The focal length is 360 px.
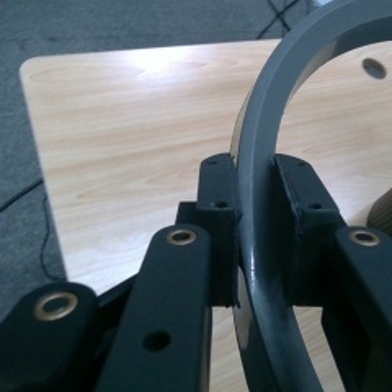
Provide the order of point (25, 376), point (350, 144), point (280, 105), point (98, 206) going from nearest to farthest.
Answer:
point (25, 376)
point (280, 105)
point (98, 206)
point (350, 144)

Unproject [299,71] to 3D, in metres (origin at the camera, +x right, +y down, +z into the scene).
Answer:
(0.037, -0.045, 0.124)

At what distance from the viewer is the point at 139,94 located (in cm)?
46.9

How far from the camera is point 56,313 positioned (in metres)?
0.06

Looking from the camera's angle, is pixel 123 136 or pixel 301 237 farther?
pixel 123 136

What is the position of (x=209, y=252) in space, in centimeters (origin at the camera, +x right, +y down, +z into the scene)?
(0.3, 1.2, 7.3)

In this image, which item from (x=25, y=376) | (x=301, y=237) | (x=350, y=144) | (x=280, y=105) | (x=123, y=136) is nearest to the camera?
(x=25, y=376)

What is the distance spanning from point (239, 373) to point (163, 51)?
0.42m

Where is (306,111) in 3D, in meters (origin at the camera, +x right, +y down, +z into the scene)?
(0.165, -0.125, 0.514)

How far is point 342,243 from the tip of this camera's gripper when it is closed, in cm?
4.1

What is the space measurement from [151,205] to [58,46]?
1.12m

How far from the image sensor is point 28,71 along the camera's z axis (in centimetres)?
45.3

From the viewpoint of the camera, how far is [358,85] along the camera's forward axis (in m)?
0.57

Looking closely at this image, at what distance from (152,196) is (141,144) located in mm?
71

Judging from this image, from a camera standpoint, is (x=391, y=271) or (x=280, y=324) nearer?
(x=391, y=271)

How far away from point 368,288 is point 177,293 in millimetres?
33

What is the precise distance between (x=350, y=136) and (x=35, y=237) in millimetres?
838

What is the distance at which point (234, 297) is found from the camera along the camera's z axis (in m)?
0.09

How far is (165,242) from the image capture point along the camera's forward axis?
7.6 cm

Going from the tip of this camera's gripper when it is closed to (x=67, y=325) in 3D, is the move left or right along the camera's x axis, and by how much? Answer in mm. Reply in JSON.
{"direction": "left", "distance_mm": 36}

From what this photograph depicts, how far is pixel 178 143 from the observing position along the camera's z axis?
0.45 metres

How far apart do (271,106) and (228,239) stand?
0.173 feet

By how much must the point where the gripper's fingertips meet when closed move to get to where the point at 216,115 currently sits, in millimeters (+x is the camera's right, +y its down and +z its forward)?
(13, -105, 372)

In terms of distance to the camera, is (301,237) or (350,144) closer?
(301,237)

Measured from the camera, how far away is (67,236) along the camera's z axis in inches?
14.67

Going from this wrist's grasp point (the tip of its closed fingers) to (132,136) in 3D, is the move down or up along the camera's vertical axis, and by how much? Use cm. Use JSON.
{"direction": "up", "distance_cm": 6.8}

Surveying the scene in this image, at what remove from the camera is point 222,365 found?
13.52 inches
